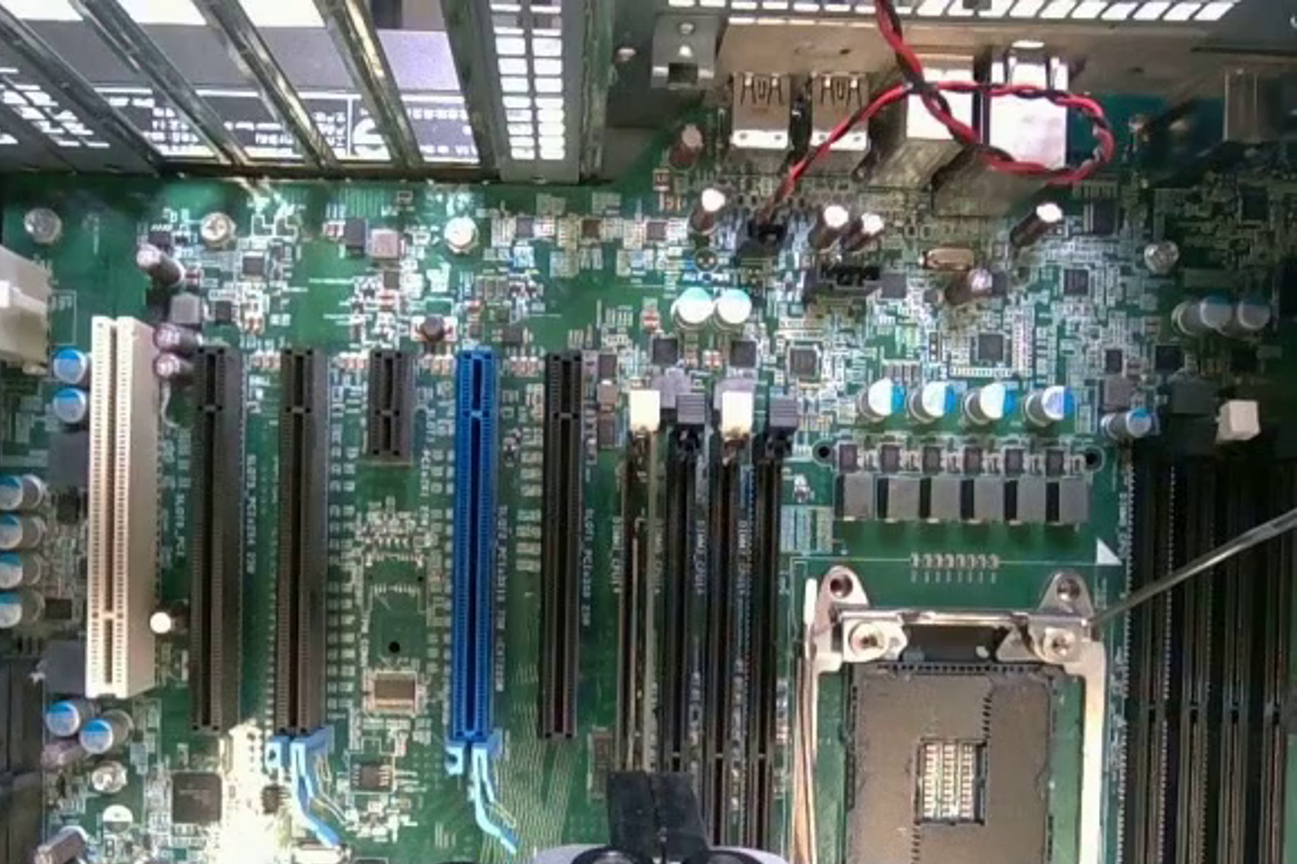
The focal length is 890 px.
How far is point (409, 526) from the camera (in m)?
0.209
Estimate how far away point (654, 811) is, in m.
0.137
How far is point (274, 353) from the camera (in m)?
0.208
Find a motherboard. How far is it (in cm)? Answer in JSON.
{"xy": [467, 503], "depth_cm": 20.1}
